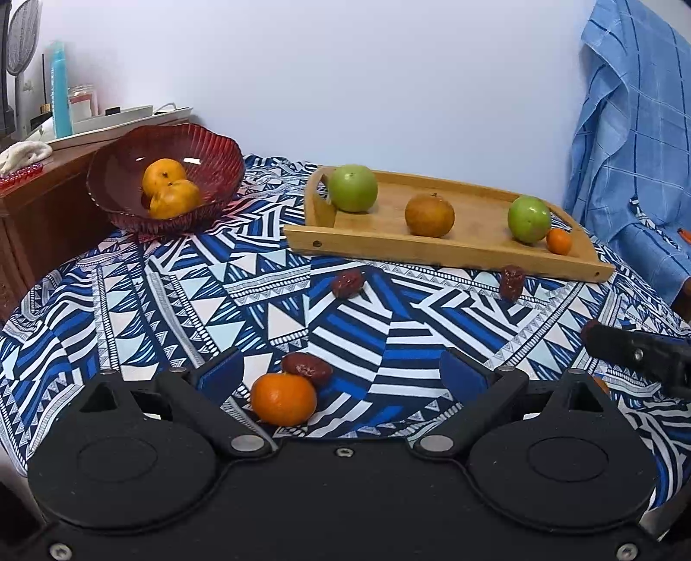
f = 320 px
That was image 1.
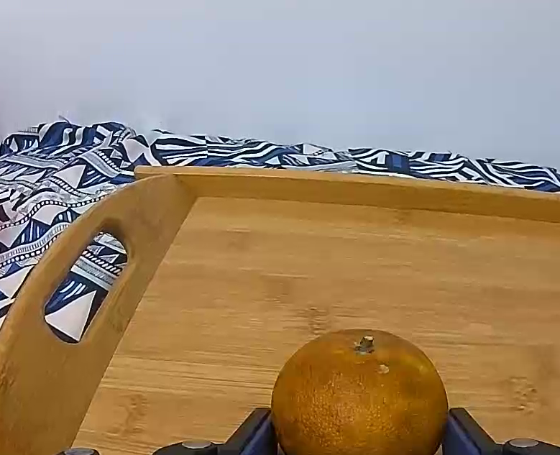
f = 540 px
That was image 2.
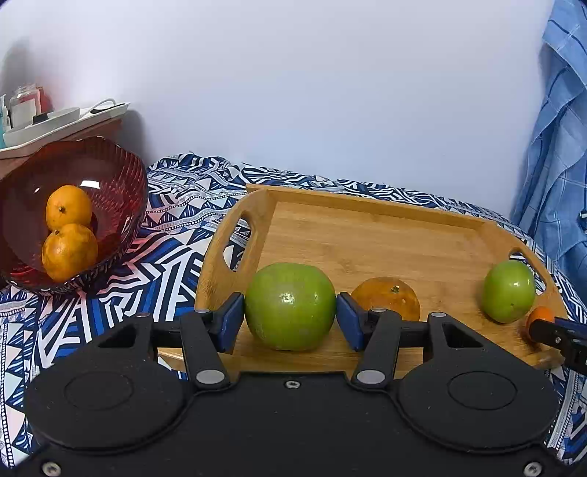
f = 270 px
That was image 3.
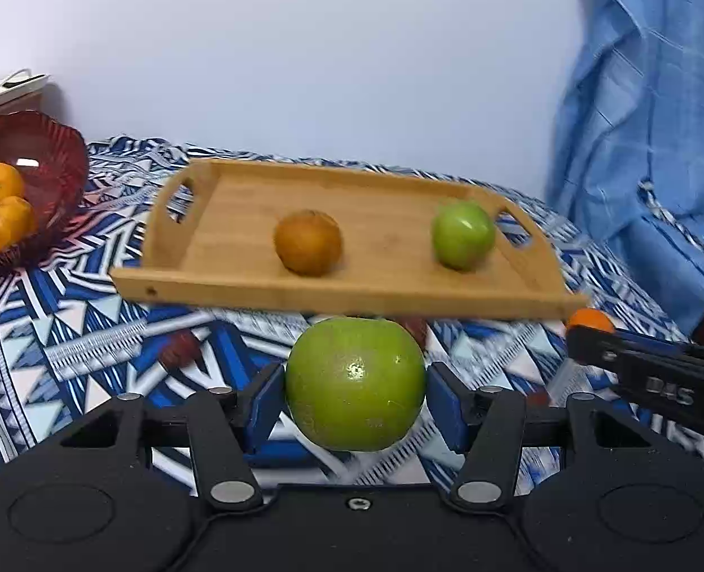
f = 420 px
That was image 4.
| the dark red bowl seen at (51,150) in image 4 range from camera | 0.364 m. |
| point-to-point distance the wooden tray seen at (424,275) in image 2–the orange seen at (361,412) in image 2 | 0.145 m. |
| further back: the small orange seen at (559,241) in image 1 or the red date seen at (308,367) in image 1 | The small orange. |
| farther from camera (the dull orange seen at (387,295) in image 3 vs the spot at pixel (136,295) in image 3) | The spot at pixel (136,295) in image 3. |
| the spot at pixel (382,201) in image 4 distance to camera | 0.474 m. |
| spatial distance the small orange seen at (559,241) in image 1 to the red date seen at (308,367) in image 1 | 0.330 m. |
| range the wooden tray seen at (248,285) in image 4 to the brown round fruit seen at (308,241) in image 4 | 0.056 m. |
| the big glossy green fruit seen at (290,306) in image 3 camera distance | 0.133 m. |
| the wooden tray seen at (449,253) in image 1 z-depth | 0.291 m. |
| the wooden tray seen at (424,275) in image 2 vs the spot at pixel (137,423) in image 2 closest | The spot at pixel (137,423) in image 2. |
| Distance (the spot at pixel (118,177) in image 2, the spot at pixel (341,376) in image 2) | 0.337 m. |
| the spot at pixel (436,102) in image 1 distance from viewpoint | 0.620 m. |
